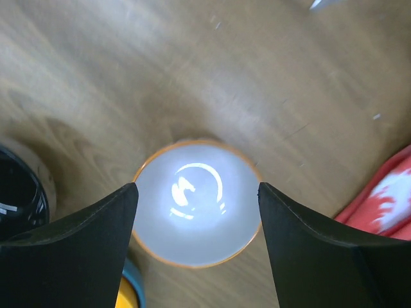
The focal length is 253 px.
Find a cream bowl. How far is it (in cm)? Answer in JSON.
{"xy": [196, 205], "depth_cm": 24.8}
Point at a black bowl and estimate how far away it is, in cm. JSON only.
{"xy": [19, 192], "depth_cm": 22.2}
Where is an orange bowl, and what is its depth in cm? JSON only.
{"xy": [125, 298], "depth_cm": 20.7}
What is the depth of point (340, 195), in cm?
27.5
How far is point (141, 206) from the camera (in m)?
0.21
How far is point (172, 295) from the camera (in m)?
0.29
